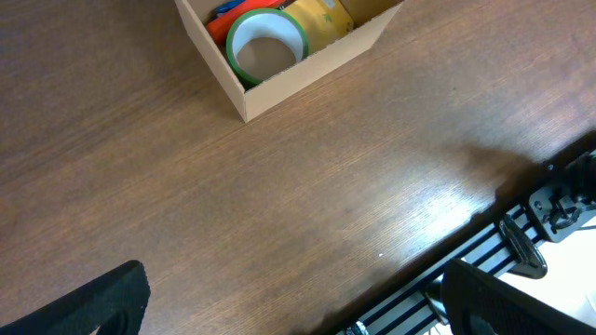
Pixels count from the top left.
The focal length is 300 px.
(1) Tell me the sideways distance I'd have to cover to line up with the green tape roll. Answer in a sentence.
Solution: The TCP must translate sideways to align with the green tape roll, by 38 millimeters left.
(2) How far does the hand have to reach forward to get level with the green tape roll? Answer in a sentence.
Solution: Along the gripper's pointing direction, the green tape roll lies ahead of the fingertips by 311 millimeters.
(3) 700 millimeters forward along the gripper axis — would that still leave it short of the red marker? Write 1 for yes and 0 for no.
Solution: 0
(4) What lateral and vertical jog brings the TCP onto the line toward the red marker? Answer in a sentence.
Solution: To line the gripper up with the red marker, it should move 92 millimeters left and 64 millimeters up.
(5) vertical distance from gripper axis to the green tape roll (end-effector frame)? Answer in a sentence.
Solution: Looking through the wrist camera, the vertical separation between the gripper's forward line and the green tape roll is 70 millimeters up.
